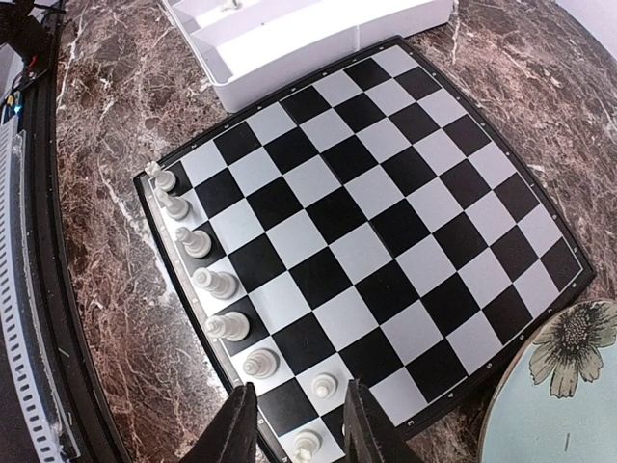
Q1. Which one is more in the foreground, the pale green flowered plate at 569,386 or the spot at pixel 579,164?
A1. The pale green flowered plate at 569,386.

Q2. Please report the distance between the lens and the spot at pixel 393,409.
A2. About 185 millimeters.

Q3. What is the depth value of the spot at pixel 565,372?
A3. About 178 millimeters.

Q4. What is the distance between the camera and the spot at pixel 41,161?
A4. About 305 millimeters.

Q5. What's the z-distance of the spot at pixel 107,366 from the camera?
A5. About 229 millimeters.

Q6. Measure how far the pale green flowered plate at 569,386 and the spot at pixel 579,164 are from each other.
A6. About 199 millimeters.

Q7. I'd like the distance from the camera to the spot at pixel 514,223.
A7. About 209 millimeters.

